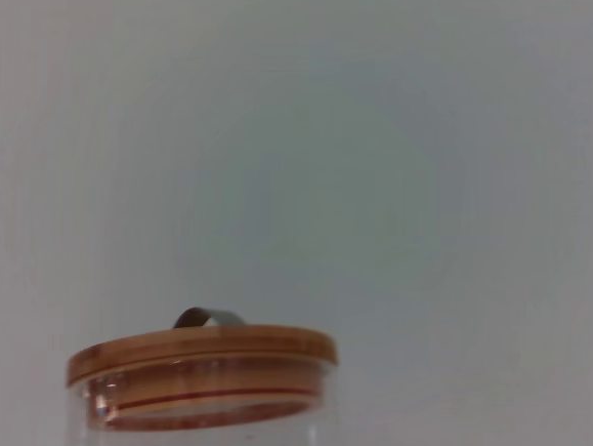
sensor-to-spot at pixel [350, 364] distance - 425 mm
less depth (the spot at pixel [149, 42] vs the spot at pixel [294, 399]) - the spot at pixel [294, 399]
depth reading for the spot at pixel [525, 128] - 395 mm
